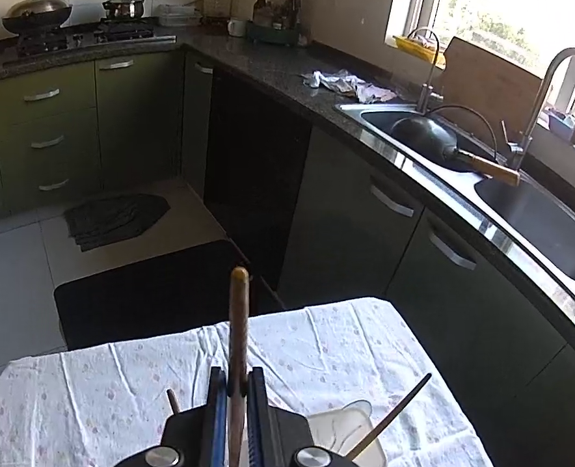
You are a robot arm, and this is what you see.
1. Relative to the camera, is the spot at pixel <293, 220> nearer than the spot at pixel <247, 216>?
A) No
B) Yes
B) Yes
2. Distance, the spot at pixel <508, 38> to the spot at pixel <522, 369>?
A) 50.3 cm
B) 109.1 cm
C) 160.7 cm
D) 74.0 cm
B) 109.1 cm
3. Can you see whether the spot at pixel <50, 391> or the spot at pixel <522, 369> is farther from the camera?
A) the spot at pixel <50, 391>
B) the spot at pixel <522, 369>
B) the spot at pixel <522, 369>
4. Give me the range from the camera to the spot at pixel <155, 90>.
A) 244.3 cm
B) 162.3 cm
B) 162.3 cm
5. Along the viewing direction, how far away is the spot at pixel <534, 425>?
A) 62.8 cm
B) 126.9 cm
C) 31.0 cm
A) 62.8 cm
